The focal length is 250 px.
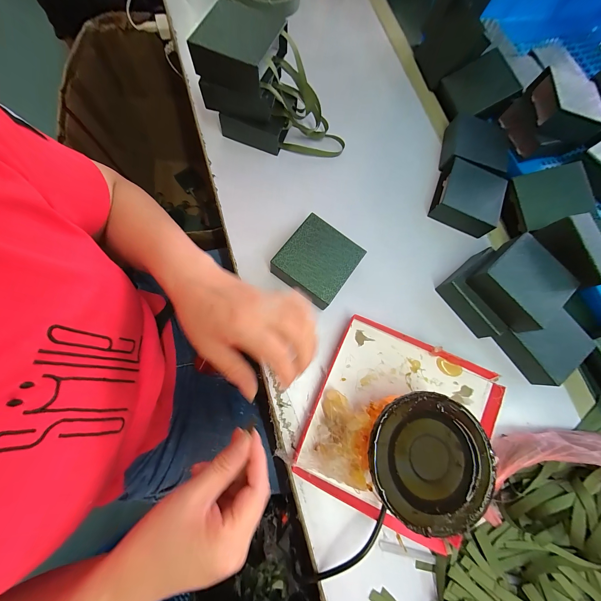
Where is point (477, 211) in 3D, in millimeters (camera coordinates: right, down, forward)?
(259, -130, 370)

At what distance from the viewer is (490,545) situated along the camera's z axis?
288 millimetres

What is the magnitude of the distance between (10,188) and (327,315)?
0.30m

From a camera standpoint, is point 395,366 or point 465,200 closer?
point 395,366

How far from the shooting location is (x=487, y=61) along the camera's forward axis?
1.429ft

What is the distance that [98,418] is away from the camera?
20.5 centimetres

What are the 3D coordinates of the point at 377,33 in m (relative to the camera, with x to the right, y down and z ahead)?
(0.139, -0.481, 0.457)

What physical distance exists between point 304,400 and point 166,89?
1.05 metres

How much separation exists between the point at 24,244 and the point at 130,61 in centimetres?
93.1

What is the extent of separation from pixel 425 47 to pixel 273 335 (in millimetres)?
657

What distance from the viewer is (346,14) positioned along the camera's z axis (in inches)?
18.50

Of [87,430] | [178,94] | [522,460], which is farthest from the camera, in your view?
[178,94]

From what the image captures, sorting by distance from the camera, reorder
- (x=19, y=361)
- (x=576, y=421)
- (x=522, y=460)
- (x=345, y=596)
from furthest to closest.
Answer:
1. (x=576, y=421)
2. (x=522, y=460)
3. (x=345, y=596)
4. (x=19, y=361)

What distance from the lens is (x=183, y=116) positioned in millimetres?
882

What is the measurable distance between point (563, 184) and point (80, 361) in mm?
654

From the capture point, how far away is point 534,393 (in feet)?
1.15

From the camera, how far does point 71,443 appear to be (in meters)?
0.18

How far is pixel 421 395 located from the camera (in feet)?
0.82

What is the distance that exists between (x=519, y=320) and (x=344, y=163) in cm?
34.3

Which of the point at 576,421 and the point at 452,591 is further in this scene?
the point at 576,421

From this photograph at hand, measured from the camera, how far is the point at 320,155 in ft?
1.31

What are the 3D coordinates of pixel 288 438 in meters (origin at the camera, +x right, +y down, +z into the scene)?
(-0.015, 0.163, 0.297)

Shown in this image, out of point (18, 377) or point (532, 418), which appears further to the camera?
point (532, 418)
